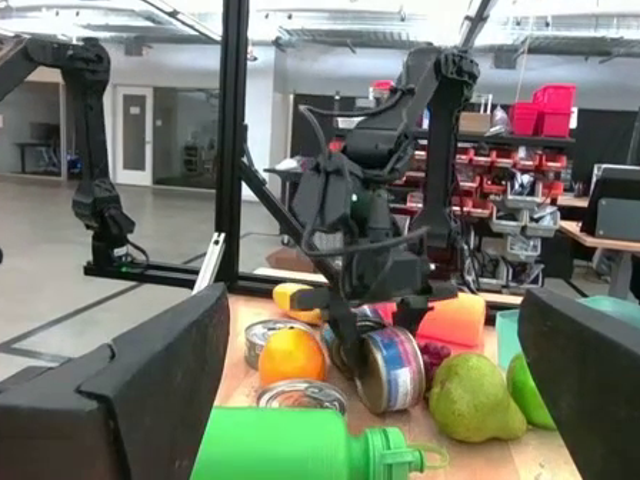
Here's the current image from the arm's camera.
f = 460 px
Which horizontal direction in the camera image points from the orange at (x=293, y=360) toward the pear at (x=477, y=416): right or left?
right

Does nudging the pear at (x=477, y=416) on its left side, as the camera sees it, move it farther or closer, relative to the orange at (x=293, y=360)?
farther

